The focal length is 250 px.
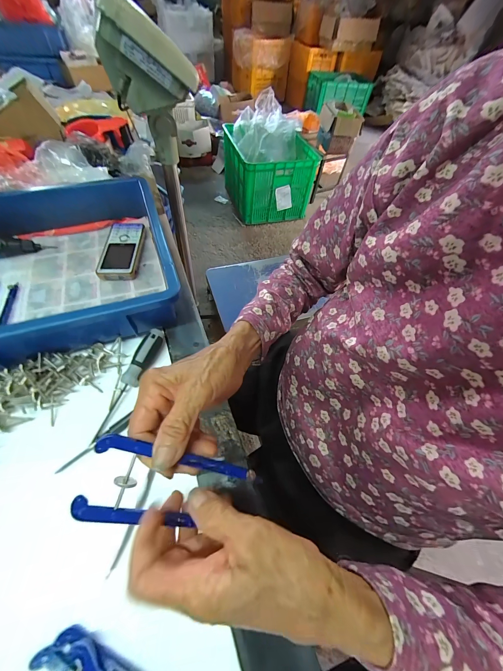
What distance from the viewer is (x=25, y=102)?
53.6cm

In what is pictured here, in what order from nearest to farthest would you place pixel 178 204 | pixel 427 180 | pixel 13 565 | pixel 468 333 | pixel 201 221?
pixel 468 333, pixel 427 180, pixel 13 565, pixel 178 204, pixel 201 221

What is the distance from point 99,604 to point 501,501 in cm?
32.8

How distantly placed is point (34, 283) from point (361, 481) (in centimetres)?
51.6

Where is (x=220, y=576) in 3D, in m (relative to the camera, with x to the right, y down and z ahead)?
(-0.016, 0.126, 0.129)

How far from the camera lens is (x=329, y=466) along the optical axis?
0.269m

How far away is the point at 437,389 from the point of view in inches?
7.03

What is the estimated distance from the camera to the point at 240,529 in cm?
14.1

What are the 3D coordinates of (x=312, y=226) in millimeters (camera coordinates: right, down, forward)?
(71, -127, 288)

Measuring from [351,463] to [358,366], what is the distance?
10.1 centimetres

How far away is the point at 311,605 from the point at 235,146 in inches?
85.32

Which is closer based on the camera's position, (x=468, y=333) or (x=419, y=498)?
(x=468, y=333)

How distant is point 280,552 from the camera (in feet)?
0.431

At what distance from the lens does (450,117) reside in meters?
0.145

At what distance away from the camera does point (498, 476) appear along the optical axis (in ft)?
0.477

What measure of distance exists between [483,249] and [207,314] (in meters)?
1.062

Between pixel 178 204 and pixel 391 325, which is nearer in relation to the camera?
pixel 391 325

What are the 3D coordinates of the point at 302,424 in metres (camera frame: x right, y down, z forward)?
(0.060, 0.105, 0.292)

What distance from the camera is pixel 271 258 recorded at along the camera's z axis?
4.289ft

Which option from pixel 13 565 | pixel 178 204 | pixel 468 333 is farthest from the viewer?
pixel 178 204

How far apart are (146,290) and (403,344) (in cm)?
34.8

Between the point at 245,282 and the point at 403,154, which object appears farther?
the point at 245,282

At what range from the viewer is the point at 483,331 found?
136 millimetres
